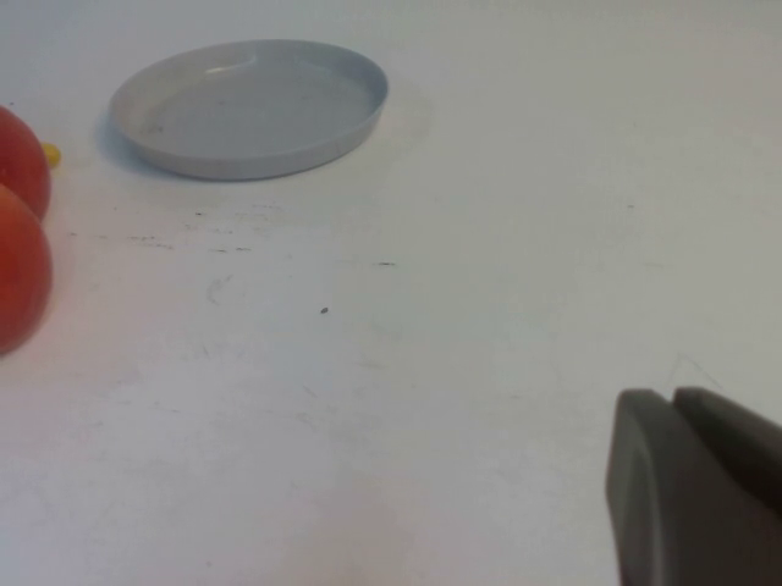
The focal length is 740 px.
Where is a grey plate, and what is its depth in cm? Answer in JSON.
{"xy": [251, 109], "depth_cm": 50.6}
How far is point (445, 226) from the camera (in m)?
0.397
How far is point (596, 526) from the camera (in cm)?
25.4
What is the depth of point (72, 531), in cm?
26.1
